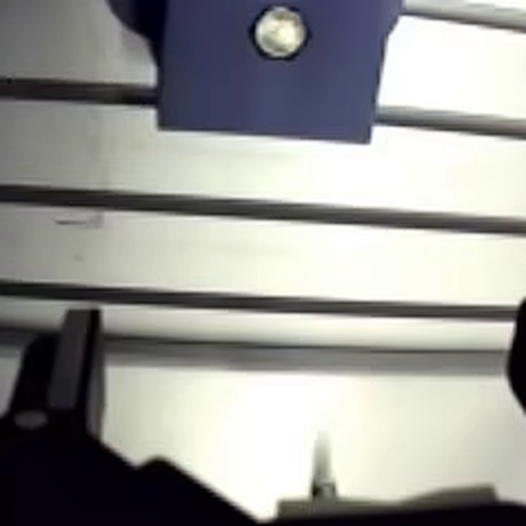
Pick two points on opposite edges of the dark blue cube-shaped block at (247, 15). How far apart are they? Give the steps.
Real size ≈ 7.5 cm
Opposite edges: (165, 10), (390, 26)
Size in pixels = sqrt((390 - 165)^2 + (26 - 10)^2) = 226 px
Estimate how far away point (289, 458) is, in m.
0.440
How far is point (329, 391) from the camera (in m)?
0.418
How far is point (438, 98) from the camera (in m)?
0.355
